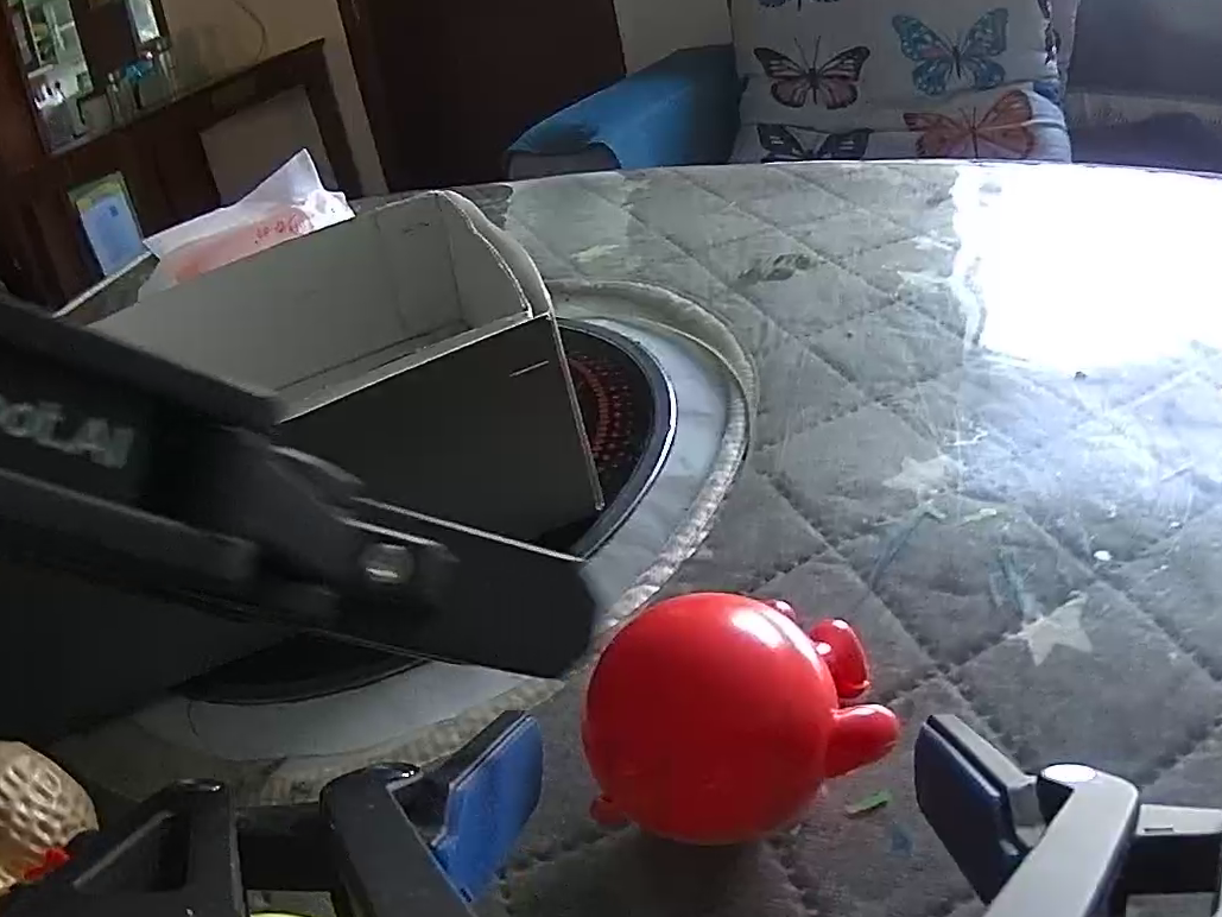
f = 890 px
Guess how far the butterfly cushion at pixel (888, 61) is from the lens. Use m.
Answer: About 1.402 metres from the camera.
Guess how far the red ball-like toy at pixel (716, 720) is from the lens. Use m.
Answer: About 0.135 metres from the camera.
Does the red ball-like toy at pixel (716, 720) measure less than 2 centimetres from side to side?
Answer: Nope
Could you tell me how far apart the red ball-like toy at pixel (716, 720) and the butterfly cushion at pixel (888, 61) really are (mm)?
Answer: Straight line: 1548 millimetres.
